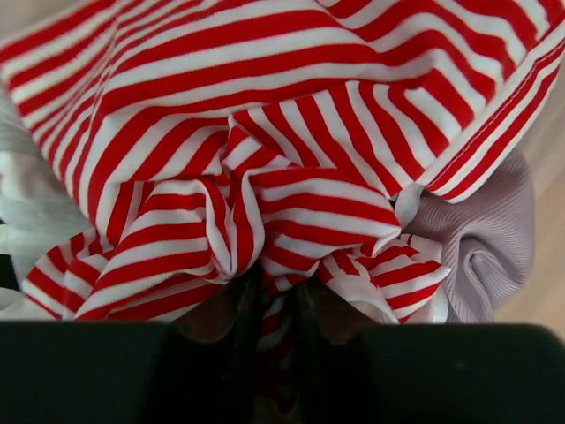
Q: Which of the spot at [352, 178] and the spot at [524, 240] is the camera farther from?
A: the spot at [524, 240]
Q: Estimate the distance from the camera to the spot at [61, 48].
A: 13.6cm
Q: need distance the spot at [524, 240] to the spot at [352, 178]
A: 10.4cm
Q: What's the distance to the spot at [182, 273] from the camera position?
A: 10.5cm
Q: Guess how far the spot at [214, 258] is from the lens.
A: 10.5cm
Q: How far back from the lens is the spot at [284, 41]?
A: 11.2cm
Q: What's the camera's distance to the spot at [335, 92]?
A: 11.1cm
Q: How far apart are the spot at [61, 48] and the spot at [284, 41] in real space, point to point?
A: 9.3cm
